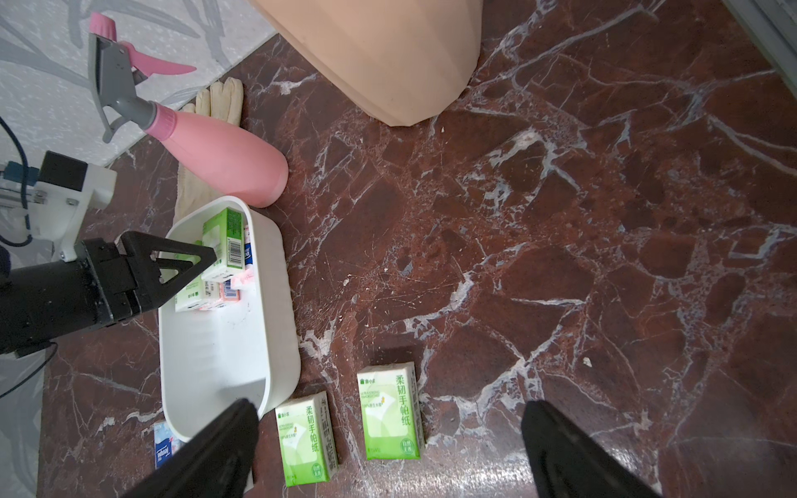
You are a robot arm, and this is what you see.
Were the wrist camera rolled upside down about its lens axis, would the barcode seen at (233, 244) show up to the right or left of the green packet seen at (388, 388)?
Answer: right
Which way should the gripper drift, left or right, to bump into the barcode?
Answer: left
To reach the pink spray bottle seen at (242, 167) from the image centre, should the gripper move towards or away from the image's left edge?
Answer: towards
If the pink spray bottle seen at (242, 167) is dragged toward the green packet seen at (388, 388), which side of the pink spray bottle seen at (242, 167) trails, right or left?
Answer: left
